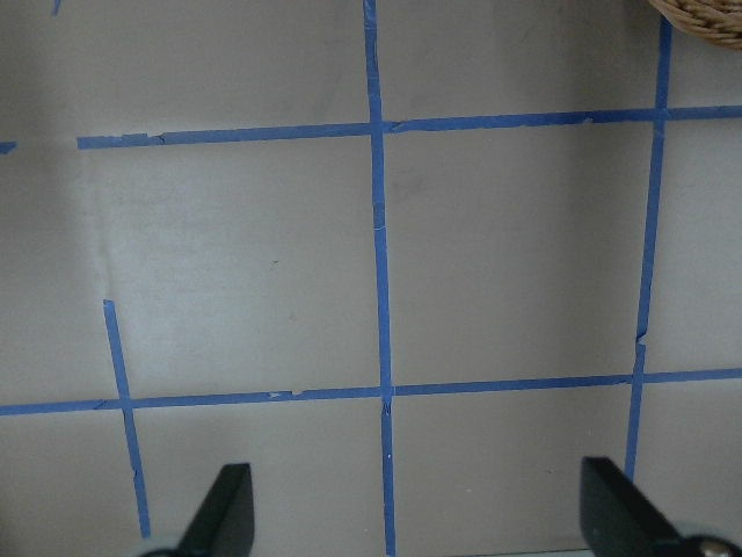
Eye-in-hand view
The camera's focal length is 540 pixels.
Before approaching the basket at pixel (712, 20), how far must I move horizontally and vertically to be lined up, in cm? Use a full sentence.
=> To center the basket at pixel (712, 20) on the tool axis, the gripper moves 21.5 cm to the right and 20.7 cm up.
From the tips of the fingers, how far forward along the approach axis is the basket at pixel (712, 20), in cm? Use a full sentence.
=> The forward offset of the basket at pixel (712, 20) from the gripper's fingertips along the approach axis is 22.3 cm.
